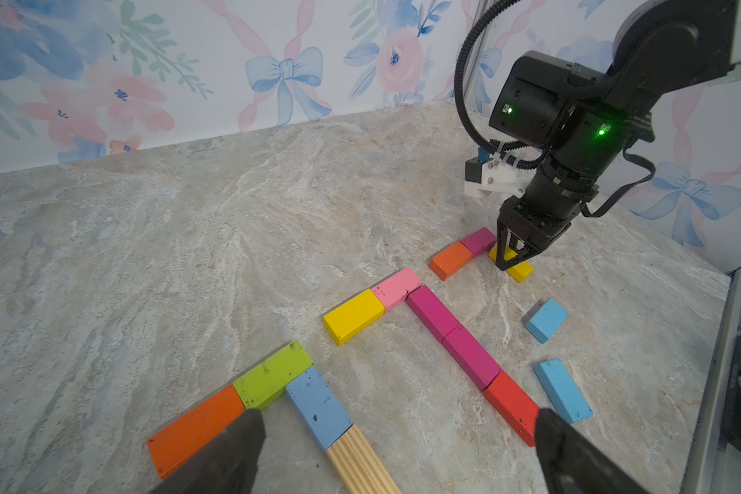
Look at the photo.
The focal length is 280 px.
distance gripper fingertips→the gripped yellow block at (522, 271)?
34.8 cm
distance gripper fingertips→the end magenta block at (479, 240)?
35.1 cm
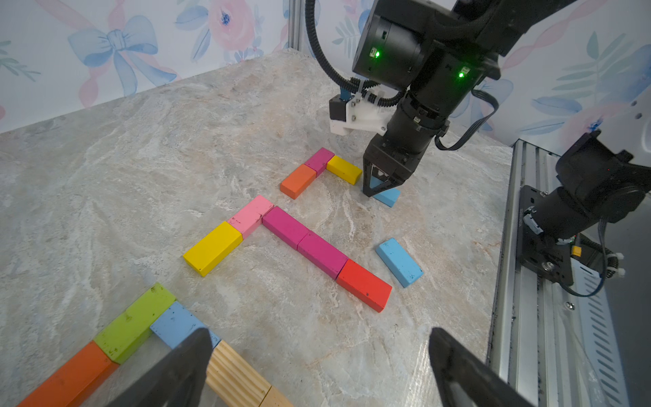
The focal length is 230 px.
distance gripper fingertips→the spare blue block at (399, 262)?
22.2 cm
distance gripper fingertips→the red block at (365, 285)?
18.1 cm
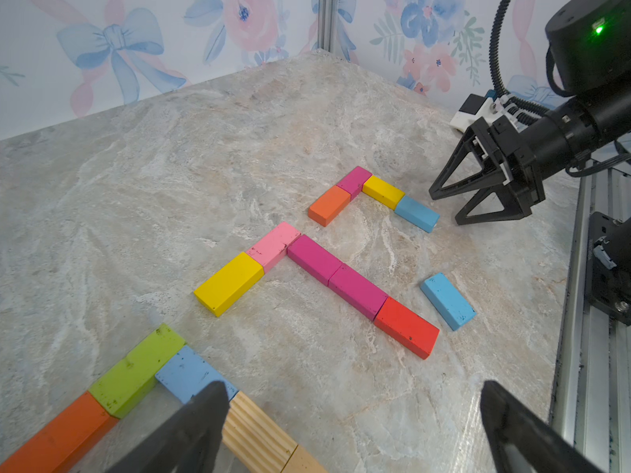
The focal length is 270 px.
distance gripper fingertips→the wood block at (260, 434)?
14.8 cm
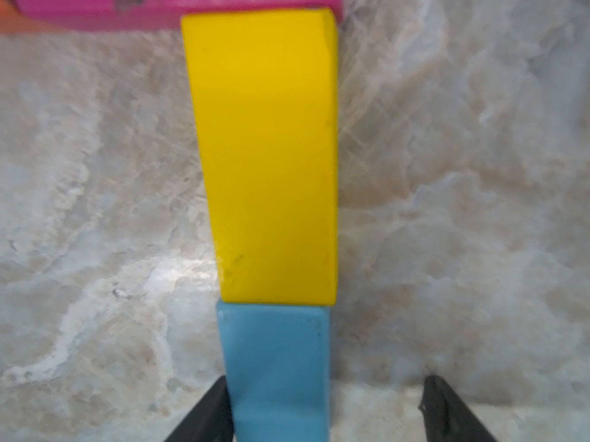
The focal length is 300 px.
distance gripper fingertips→the yellow block at (269, 152)?
7.4 cm
